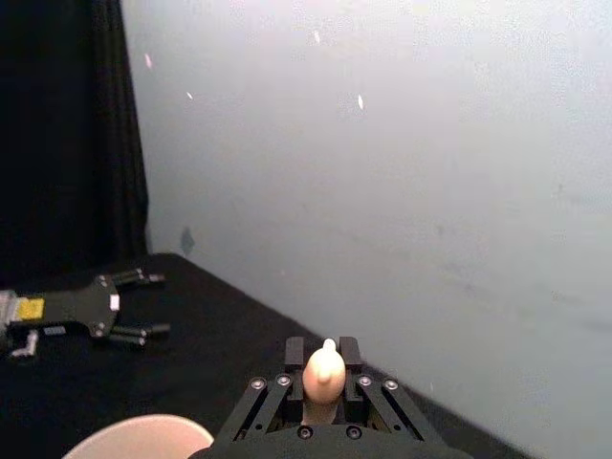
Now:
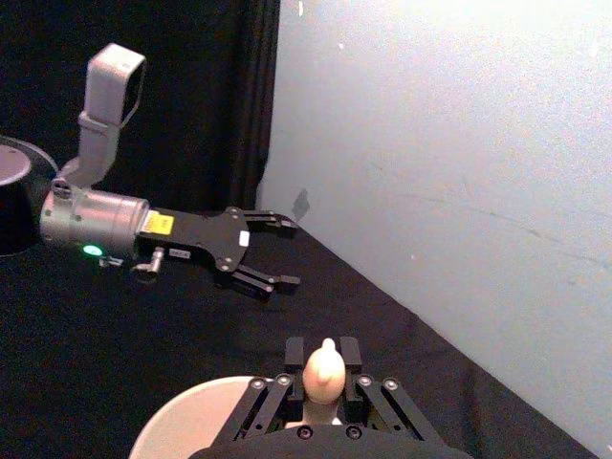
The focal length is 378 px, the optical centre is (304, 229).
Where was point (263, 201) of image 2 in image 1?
[153, 241]
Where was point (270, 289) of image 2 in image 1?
[143, 341]
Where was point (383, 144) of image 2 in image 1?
[242, 181]
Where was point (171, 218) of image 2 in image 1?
[41, 301]
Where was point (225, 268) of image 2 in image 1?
[99, 333]
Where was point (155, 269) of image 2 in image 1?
[31, 351]
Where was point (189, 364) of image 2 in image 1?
[87, 423]
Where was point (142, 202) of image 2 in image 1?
[8, 293]
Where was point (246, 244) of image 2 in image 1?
[117, 307]
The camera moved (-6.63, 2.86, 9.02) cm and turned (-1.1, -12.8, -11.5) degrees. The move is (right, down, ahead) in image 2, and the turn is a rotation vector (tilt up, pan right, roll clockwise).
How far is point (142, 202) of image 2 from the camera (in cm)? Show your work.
In image 1: (8, 293)
Lens distortion: small
Corrected for the turn = (8, 293) rotated by (1.1, 12.8, 11.5) degrees = (121, 233)
Parallax in y = 233 - 202 = 31 px
Pixels from centre = 233 - 229 = 4 px
Depth = (focal length * move down - pixels from centre * move ahead) / parallax = (378 * 2.86 - 4 * 9.02) / 31 = (1081.08 - 36.08) / 31 = 1045 / 31 = 33.7 cm
